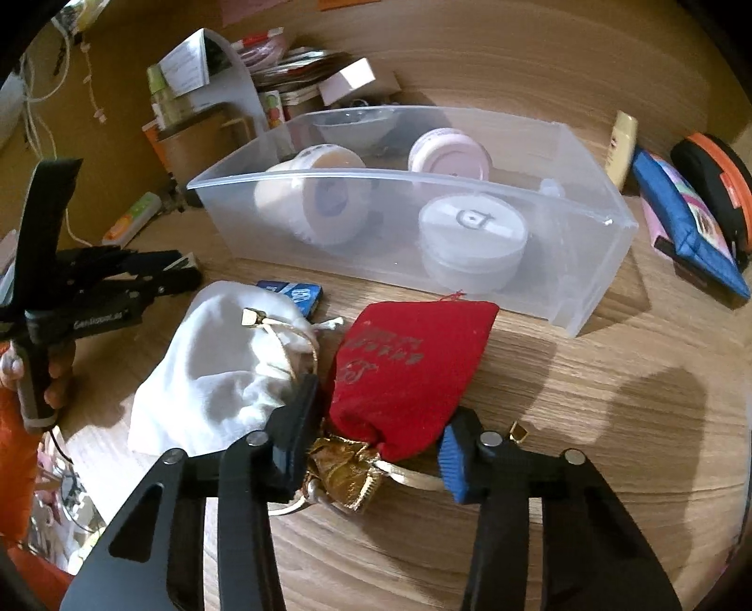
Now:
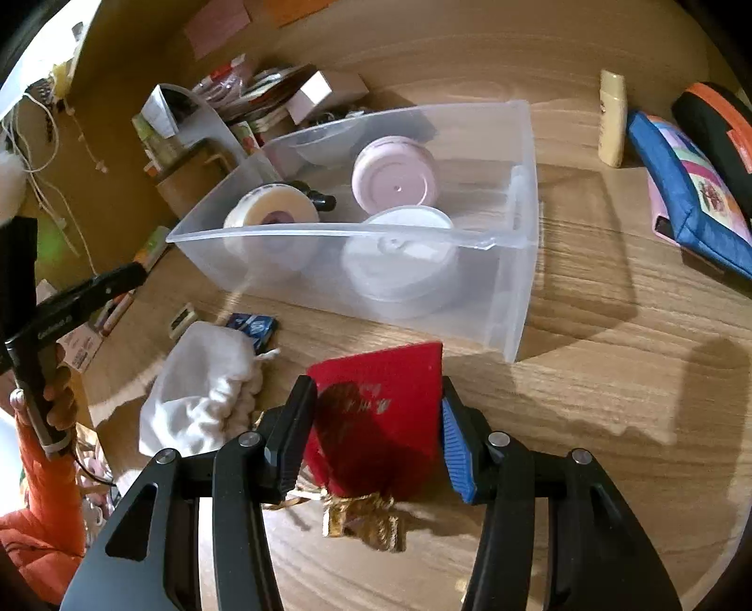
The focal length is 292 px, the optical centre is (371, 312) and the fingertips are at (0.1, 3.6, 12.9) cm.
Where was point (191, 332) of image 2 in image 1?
[220, 290]
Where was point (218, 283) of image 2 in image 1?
[237, 248]
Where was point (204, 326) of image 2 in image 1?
[235, 285]
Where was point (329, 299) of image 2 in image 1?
[385, 269]
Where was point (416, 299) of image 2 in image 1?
[486, 274]
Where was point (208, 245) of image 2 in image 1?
[250, 191]
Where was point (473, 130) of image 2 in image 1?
[513, 140]
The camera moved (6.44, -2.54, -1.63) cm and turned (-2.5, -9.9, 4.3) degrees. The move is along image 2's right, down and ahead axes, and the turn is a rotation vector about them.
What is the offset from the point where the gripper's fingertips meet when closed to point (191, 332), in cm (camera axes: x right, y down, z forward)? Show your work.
Same point in image 1: (220, 290)
Lens distortion: too large to triangulate
Estimated depth ≈ 16.7 cm
Right of the camera ≈ -12.0 cm
Down from the camera ≈ 1.4 cm
From the fingertips = (right, down, depth) - fingertips = (-12.0, 1.4, 16.7) - (0.1, 3.6, 12.9) = (-12.1, -2.2, 3.8) cm
Between the fingers? no
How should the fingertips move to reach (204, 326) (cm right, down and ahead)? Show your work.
Same point in image 1: (235, 285)
Lens distortion: too large to triangulate
Estimated depth ≈ 17.4 cm
Right of the camera ≈ -11.3 cm
Down from the camera ≈ 0.9 cm
From the fingertips = (right, down, depth) - fingertips = (-11.3, 0.9, 17.4) - (0.1, 3.6, 12.9) = (-11.4, -2.7, 4.5) cm
Between the fingers? no
